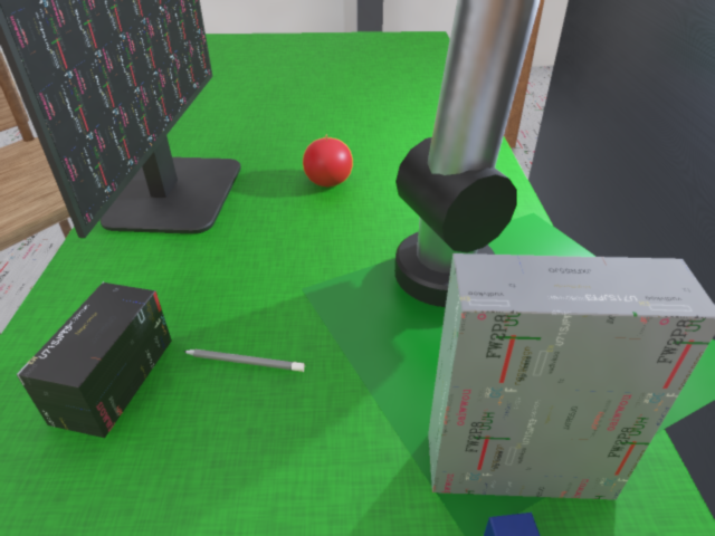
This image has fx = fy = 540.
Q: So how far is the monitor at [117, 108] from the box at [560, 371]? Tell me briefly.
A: Looks like 59.0 centimetres.
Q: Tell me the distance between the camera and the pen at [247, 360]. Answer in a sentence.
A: I'd say 58.3 centimetres.
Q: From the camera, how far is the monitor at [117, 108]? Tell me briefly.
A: Roughly 66.2 centimetres from the viewpoint.
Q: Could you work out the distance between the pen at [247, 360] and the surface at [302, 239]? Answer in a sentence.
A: It comes to 23.7 centimetres.
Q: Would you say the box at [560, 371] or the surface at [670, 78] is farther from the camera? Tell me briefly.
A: Probably the surface at [670, 78].
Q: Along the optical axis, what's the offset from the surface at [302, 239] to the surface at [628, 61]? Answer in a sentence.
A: It's 46.2 centimetres farther away.
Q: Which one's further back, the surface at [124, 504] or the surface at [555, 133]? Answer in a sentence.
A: My answer is the surface at [555, 133].
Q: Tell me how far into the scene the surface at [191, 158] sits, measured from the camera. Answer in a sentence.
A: The camera is 94.4 centimetres from the surface at [191, 158].
